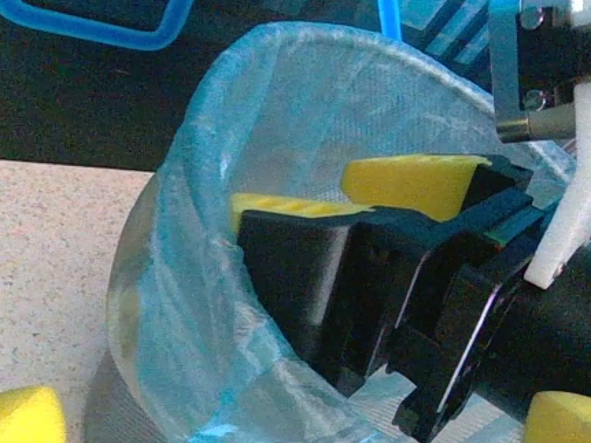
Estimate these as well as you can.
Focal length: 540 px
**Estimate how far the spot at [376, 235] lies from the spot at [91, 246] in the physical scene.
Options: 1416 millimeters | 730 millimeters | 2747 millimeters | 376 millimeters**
376 millimeters

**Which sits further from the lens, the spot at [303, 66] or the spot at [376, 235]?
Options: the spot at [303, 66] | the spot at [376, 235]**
the spot at [303, 66]

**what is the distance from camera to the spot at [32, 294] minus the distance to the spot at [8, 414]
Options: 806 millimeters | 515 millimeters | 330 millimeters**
330 millimeters

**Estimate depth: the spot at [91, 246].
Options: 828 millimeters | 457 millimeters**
457 millimeters

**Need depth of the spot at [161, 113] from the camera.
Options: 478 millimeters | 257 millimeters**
478 millimeters

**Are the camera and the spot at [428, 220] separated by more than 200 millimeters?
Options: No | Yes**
No

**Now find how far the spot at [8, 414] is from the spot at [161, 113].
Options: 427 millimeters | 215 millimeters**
427 millimeters

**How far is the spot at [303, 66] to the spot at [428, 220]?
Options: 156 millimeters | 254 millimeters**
156 millimeters

